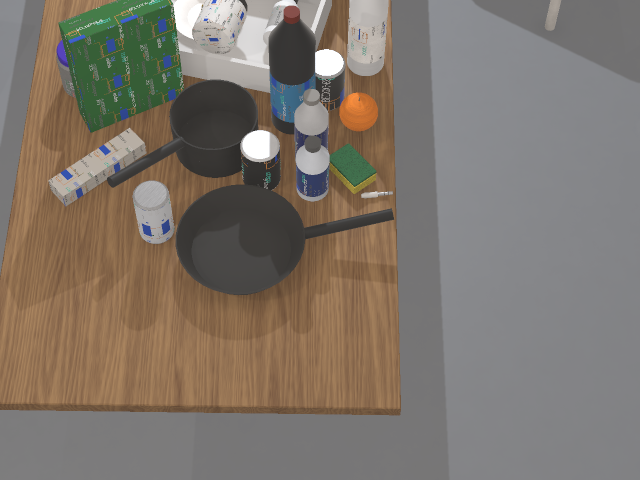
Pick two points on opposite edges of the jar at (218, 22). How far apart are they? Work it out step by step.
Physical span ≈ 8.7 cm
Edges: (199, 14), (239, 31)
Span in the image = sqrt((239 - 199)^2 + (31 - 14)^2) = 43 px
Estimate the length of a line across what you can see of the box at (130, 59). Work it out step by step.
Physical span ≈ 21.3 cm
Edges: (70, 74), (178, 48)
Span in the image = sqrt((178 - 70)^2 + (74 - 48)^2) = 111 px
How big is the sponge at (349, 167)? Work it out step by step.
Physical span ≈ 9.1 cm
Edges: (335, 152), (367, 185)
Span in the image = sqrt((367 - 335)^2 + (185 - 152)^2) = 46 px
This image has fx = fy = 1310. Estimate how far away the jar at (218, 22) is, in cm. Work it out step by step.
Depth = focal length * physical span / span in the image = 1310 * 8.7 / 43 = 265.0 cm
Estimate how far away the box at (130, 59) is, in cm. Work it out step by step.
Depth = focal length * physical span / span in the image = 1310 * 21.3 / 111 = 251.4 cm
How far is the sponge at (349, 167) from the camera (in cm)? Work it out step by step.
Depth = focal length * physical span / span in the image = 1310 * 9.1 / 46 = 259.2 cm
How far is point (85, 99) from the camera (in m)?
2.51
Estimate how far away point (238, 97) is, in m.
2.57
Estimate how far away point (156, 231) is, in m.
2.42
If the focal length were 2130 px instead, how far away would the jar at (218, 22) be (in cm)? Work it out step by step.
Depth = focal length * physical span / span in the image = 2130 * 8.7 / 43 = 431.0 cm
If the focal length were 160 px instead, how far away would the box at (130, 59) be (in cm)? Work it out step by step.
Depth = focal length * physical span / span in the image = 160 * 21.3 / 111 = 30.7 cm
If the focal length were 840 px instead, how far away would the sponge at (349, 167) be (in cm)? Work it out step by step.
Depth = focal length * physical span / span in the image = 840 * 9.1 / 46 = 166.2 cm
